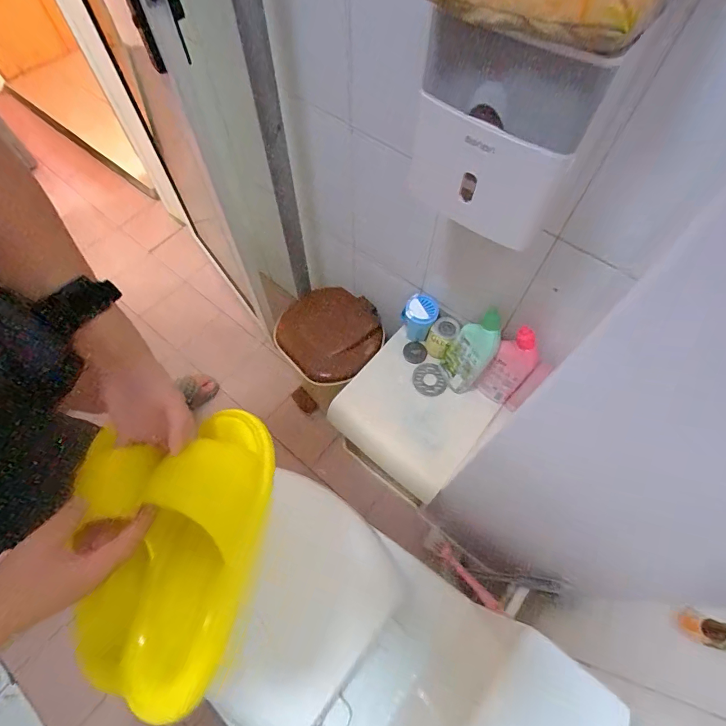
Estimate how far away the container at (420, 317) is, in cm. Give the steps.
Edges: (420, 293), (420, 342)
Actual size ≈ 11.3 cm
Size in the image = 342 - 293 = 49 px
Focal length ≈ 410 px
Depth = focal length × actual size / size in the image = 410 × 11.3 / 49 = 94.6 cm
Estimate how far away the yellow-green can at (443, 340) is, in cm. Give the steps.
Edges: (452, 317), (429, 356)
Actual size ≈ 10.2 cm
Size in the image = √((452 - 429)² + (356 - 317)²) = 45 px
Depth = focal length × actual size / size in the image = 410 × 10.2 / 45 = 92.9 cm
